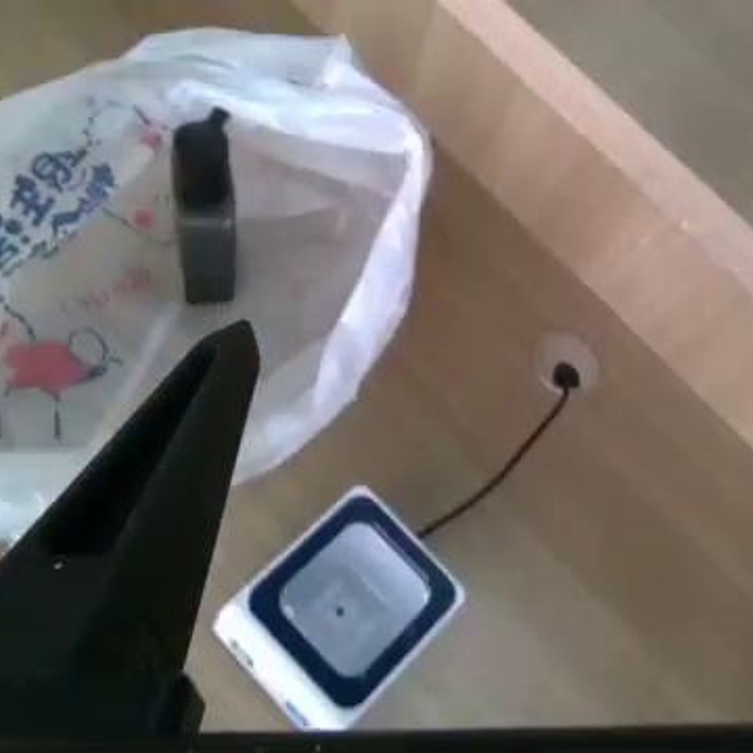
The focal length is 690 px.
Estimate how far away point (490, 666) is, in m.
0.450
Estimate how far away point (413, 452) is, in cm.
49.2
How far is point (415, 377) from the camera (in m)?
0.518
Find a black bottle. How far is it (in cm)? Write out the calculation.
Pixel: (203, 210)
Edges: (198, 121), (212, 303)
Span in the image = √((212 - 198)² + (303 - 121)²) = 183 px
Real span ≈ 12.2 cm
Distance from the camera = focal length · real span / span in the image = 690 · 12.2 / 183 = 46.0 cm
